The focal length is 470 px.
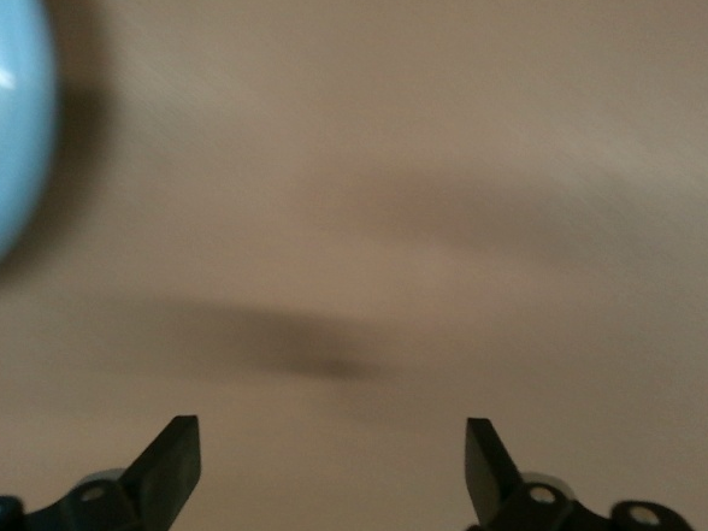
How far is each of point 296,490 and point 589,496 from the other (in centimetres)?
14.8

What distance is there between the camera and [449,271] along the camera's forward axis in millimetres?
204

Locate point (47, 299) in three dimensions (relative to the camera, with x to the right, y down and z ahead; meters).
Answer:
(-0.137, 0.015, 0.208)

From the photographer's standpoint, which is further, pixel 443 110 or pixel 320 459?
pixel 320 459

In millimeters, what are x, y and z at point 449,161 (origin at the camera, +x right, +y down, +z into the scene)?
(40, -43, 193)

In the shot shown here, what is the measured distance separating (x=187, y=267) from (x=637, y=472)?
0.239 m

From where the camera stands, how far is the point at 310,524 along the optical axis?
236mm

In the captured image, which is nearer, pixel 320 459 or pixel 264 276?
pixel 264 276

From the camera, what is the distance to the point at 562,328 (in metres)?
0.210

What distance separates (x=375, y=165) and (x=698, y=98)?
13.4 centimetres

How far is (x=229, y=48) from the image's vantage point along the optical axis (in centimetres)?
18.4

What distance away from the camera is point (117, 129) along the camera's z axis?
19.1 centimetres

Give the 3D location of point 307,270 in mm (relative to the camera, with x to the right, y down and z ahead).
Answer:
(-20, 2, 204)

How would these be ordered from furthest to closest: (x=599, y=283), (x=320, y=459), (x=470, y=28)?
(x=320, y=459), (x=599, y=283), (x=470, y=28)

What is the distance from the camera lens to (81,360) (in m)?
0.216

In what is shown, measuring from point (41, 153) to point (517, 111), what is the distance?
0.600 feet

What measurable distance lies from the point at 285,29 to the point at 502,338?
0.524 feet

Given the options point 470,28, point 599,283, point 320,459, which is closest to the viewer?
point 470,28

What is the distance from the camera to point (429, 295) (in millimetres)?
207

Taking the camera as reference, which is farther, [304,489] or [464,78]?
[304,489]

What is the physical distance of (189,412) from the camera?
0.221 meters

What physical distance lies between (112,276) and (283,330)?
78 mm

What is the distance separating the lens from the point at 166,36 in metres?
0.183
